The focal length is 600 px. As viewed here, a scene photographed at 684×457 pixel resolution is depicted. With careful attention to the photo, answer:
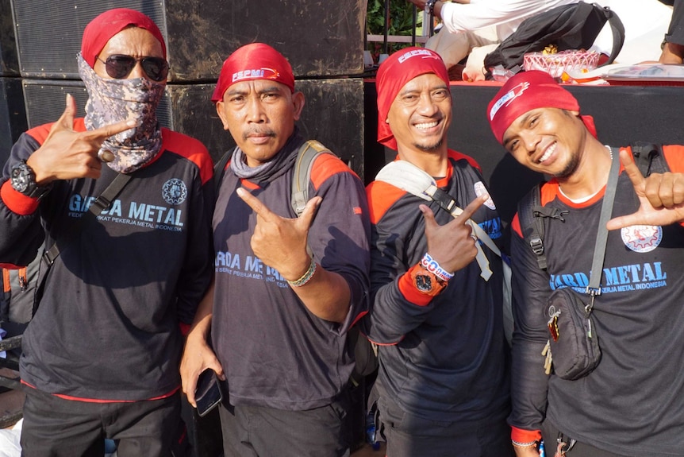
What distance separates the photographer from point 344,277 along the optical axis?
209cm

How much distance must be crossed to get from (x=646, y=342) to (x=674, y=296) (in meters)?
0.19

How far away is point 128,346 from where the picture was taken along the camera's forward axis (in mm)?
2402

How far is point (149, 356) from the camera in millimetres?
2443

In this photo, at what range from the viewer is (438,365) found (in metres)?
2.42

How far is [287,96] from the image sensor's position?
249 centimetres

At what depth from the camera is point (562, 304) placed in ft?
7.29

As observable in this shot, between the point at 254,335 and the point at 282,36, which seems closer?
the point at 254,335

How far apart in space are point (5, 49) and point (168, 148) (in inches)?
111

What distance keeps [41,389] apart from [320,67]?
2.28 meters

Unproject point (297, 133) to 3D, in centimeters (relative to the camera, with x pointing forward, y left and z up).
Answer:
(253, 19, 40)

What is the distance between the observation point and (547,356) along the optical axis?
2.37 meters

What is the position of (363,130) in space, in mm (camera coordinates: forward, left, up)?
(3961, -143, 642)

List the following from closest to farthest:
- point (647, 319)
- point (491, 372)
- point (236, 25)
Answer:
1. point (647, 319)
2. point (491, 372)
3. point (236, 25)

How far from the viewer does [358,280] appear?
2.13 metres

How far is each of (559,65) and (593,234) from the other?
5.97ft

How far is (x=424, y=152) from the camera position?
8.34ft

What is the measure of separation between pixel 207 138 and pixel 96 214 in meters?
1.01

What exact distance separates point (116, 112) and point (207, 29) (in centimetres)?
98

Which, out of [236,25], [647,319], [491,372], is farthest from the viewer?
[236,25]

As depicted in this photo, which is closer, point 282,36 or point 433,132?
point 433,132

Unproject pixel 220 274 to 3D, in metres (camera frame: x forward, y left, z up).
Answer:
(2.47, 0.50, -0.19)

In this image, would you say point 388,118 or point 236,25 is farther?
point 236,25
